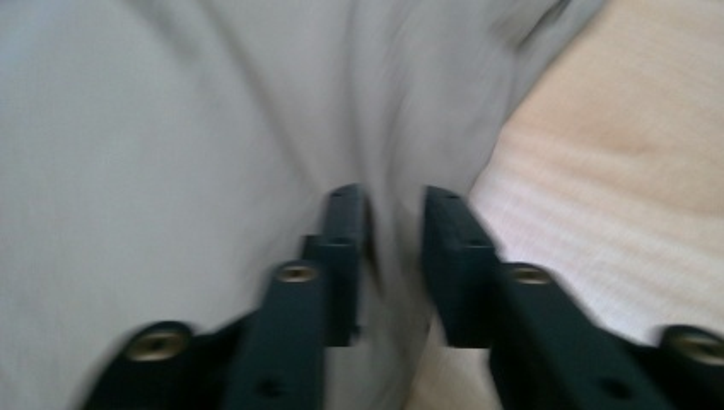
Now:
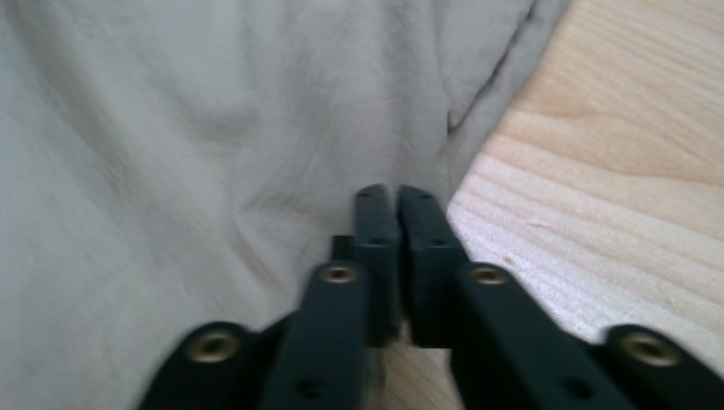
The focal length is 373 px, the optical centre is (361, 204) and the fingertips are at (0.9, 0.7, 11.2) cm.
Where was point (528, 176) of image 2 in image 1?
[589, 211]
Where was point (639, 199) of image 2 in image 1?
[711, 238]
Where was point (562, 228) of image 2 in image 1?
[628, 266]
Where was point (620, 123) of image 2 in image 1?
[686, 159]
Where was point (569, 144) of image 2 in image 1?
[632, 179]
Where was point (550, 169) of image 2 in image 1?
[613, 205]
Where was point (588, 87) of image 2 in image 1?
[649, 121]
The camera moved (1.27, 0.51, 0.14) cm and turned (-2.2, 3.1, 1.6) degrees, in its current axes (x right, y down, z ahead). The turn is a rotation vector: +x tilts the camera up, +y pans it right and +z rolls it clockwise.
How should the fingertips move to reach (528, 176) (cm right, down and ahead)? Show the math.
Same point in image 1: (589, 211)
Lens distortion: small
Corrected for the turn = (589, 211) rotated by (2.2, -3.1, -1.6) degrees = (562, 191)
Parallax in x = 562 − 528 = 34 px
Pixels from centre = 562 − 361 = 201 px
Depth = (focal length × move right − pixels from centre × move ahead) / parallax = (373 × 1.27 − 201 × 0.14) / 34 = (473.71 − 28.14) / 34 = 445.57 / 34 = 13.1 cm
Right of the camera = (x − centre x) × depth / focal length = (528 − 361) × 13.1 / 373 = 5.9 cm
Down from the camera = (y − centre y) × depth / focal length = (176 − 204) × 13.1 / 373 = -1.0 cm
From the fingertips = (right, down, depth) − fingertips = (5.9, -1.0, 13.1) − (0.9, 0.7, 11.2) = (5.0, -1.7, 1.9) cm
Would the fingertips close on that exact spot? no
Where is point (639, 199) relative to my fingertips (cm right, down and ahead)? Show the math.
Same point in image 1: (711, 238)
Lens distortion: small
Corrected for the turn = (711, 238) rotated by (2.2, -3.1, -1.6) degrees = (675, 213)
Parallax in x = 675 − 639 = 36 px
Pixels from centre = 675 − 361 = 314 px
Depth = (focal length × move right − pixels from centre × move ahead) / parallax = (373 × 1.27 − 314 × 0.14) / 36 = (473.71 − 43.96) / 36 = 429.75 / 36 = 11.9 cm
Right of the camera = (x − centre x) × depth / focal length = (639 − 361) × 11.9 / 373 = 8.9 cm
Down from the camera = (y − centre y) × depth / focal length = (199 − 204) × 11.9 / 373 = -0.2 cm
From the fingertips = (right, down, depth) − fingertips = (8.9, -0.2, 11.9) − (0.9, 0.7, 11.2) = (8.0, -0.9, 0.7) cm
Would the fingertips close on that exact spot? no
